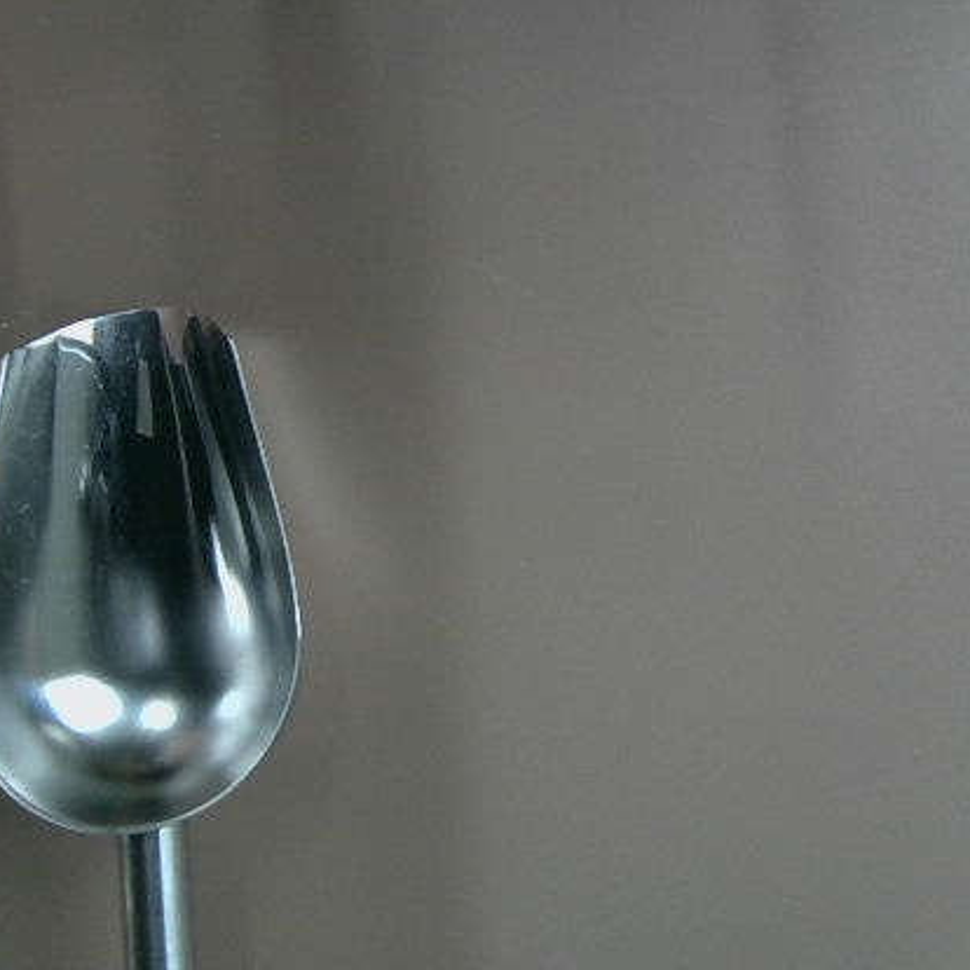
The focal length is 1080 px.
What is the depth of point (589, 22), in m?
0.324
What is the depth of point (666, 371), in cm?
32.9
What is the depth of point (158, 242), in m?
0.331
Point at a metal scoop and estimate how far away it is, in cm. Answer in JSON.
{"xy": [127, 593], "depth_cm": 30.4}
